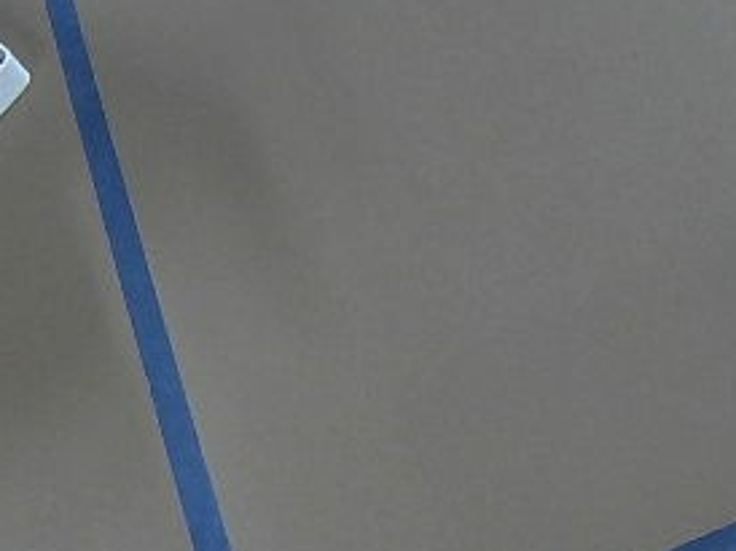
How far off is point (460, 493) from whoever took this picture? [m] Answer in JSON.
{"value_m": 0.344}
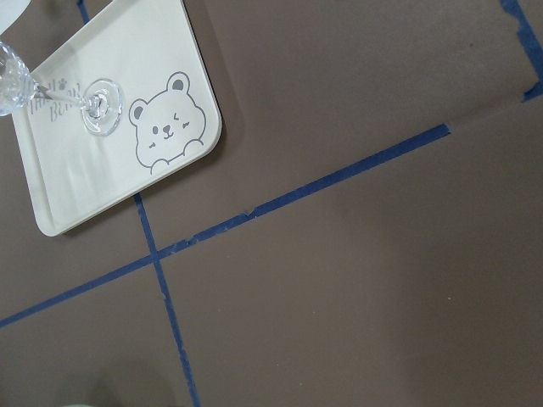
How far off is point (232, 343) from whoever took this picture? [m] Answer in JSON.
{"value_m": 0.396}
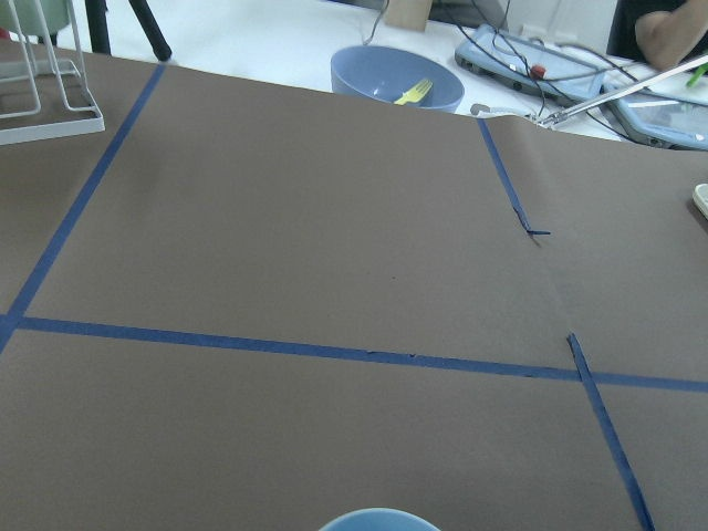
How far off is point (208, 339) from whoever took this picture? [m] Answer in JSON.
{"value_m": 0.348}
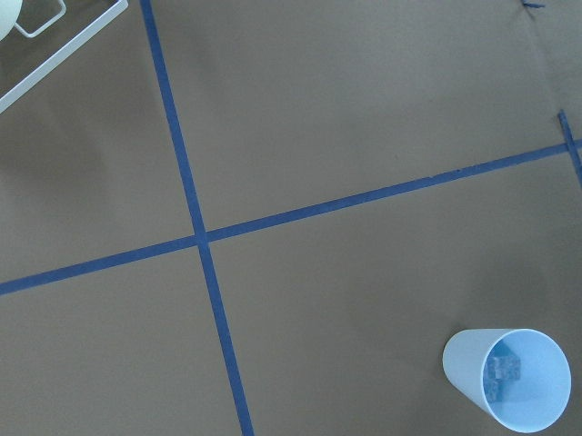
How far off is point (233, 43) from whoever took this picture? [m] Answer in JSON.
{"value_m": 0.429}
